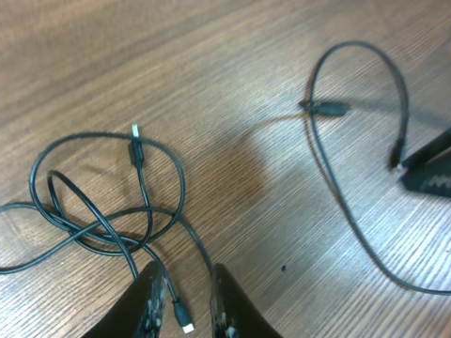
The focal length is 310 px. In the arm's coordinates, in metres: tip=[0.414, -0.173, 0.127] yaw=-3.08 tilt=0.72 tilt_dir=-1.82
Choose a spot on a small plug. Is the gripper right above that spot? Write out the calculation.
Small plug: pixel (136, 151)
Where the gripper would land: (138, 254)
Gap right in the picture ≈ -0.006 m
Gap up in the picture ≈ 0.075 m
Picture right, in the arm's axes = (cos(yaw), sin(yaw)) = (cos(-3.08), sin(-3.08)) = (-0.998, -0.062)
Picture up, in the arm's axes = (-sin(yaw), cos(yaw)) = (0.062, -0.998)
Move = gap right × picture right + gap up × picture up = -0.006 × (-0.998, -0.062) + 0.075 × (0.062, -0.998) = (0.011, -0.074) m
New position = tip + move = (0.414, -0.173) + (0.011, -0.074) = (0.425, -0.247) m
Length of the move = √(0.011² + (-0.074)²) = 0.075 m
Lined up (within 0.02 m)? 0.075 ≥ 0.02, so no
